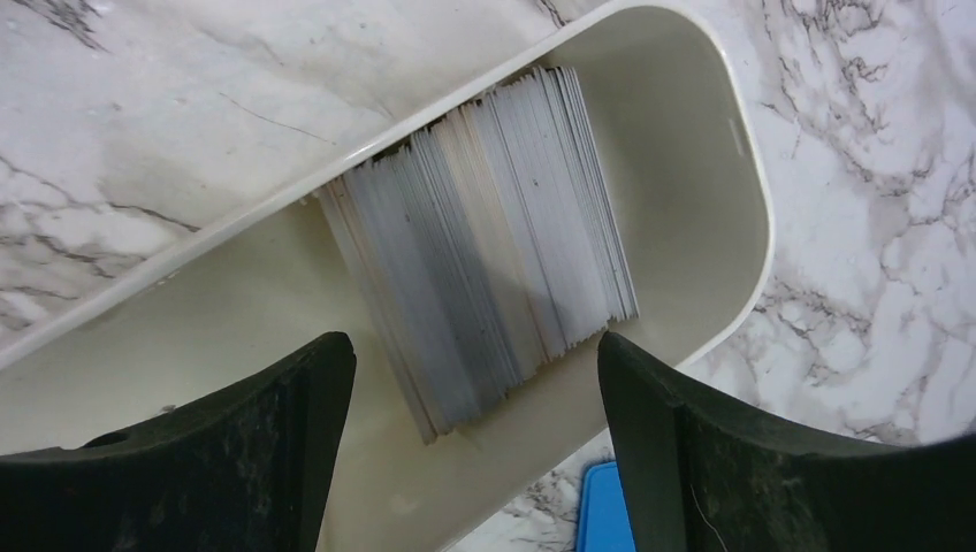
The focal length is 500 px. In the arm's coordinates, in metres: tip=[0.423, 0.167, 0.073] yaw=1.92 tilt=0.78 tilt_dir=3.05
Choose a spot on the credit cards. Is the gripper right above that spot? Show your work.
Credit cards: at (494, 242)
Spot straight below the gripper: (463, 334)
Error right in the image: about 0.010 m
Error up in the image: about 0.028 m
Image right, in the arm's axes = (cos(yaw), sin(yaw)) = (cos(1.92), sin(1.92)) = (-0.342, 0.940)
Image up, in the arm's axes = (-sin(yaw), cos(yaw)) = (-0.940, -0.342)
Move = error right * image right + error up * image up = 0.010 * (-0.342, 0.940) + 0.028 * (-0.940, -0.342) = (-0.030, 0.000) m
Target = tip + move = (0.423, 0.167) + (-0.030, 0.000) = (0.393, 0.167) m
Distance to move = sqrt((-0.030)^2 + 0.000^2) = 0.030 m
Lined up (within 0.02 m)? 0.030 >= 0.02, so no
